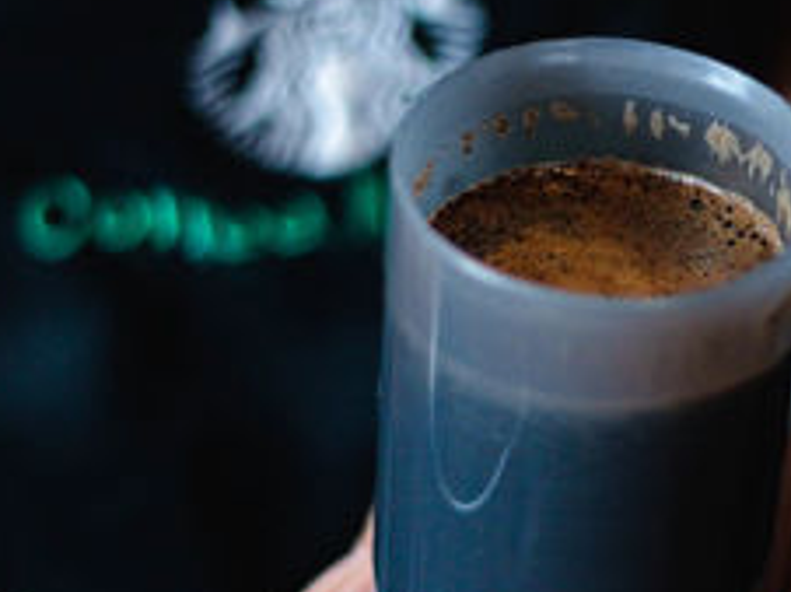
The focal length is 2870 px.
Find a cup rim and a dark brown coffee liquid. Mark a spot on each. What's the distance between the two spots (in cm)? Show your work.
Cup rim: pixel (631, 61), depth ≈ 45.8 cm
Dark brown coffee liquid: pixel (610, 229), depth ≈ 45.9 cm
Difference in the image plane ≈ 2.7 cm
Depth difference = 45.9 − 45.8 = 0.1 cm
Total distance = √(difference in the image plane² + depth difference²) = √(2.7² + 0.1²) = 2.7 cm
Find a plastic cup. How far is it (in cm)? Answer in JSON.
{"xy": [582, 432], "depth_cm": 42.0}
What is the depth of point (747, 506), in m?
0.44
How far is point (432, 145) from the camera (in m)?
0.44
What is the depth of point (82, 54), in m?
0.65
